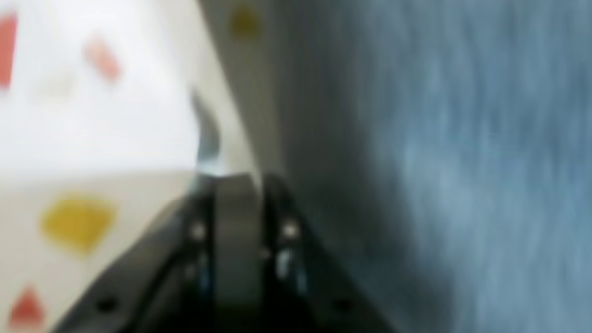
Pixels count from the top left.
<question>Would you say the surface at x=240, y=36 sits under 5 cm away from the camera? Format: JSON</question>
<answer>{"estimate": false}</answer>
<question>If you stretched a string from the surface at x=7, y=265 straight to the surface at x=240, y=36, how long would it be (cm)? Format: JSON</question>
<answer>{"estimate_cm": 6.2}</answer>
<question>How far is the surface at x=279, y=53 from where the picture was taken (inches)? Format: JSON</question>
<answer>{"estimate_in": 4.6}</answer>
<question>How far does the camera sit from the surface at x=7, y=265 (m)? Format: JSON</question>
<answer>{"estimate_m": 0.100}</answer>
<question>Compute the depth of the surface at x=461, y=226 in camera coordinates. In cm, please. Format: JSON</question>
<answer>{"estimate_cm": 11.3}</answer>
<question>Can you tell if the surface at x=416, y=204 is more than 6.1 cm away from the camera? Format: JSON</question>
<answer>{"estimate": true}</answer>
